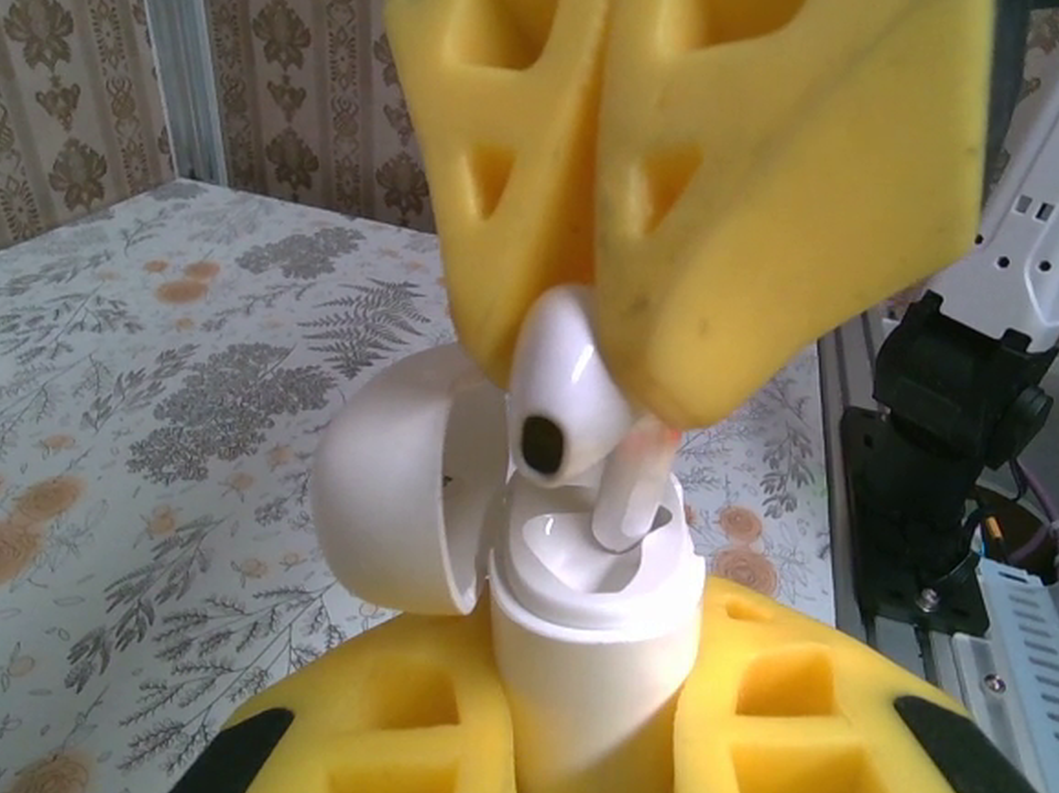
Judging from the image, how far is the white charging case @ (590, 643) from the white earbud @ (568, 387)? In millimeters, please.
22 mm.

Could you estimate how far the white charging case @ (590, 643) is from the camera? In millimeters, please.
59 mm.

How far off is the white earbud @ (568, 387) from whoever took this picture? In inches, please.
2.1 in.

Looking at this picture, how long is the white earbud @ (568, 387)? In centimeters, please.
1.3 cm.

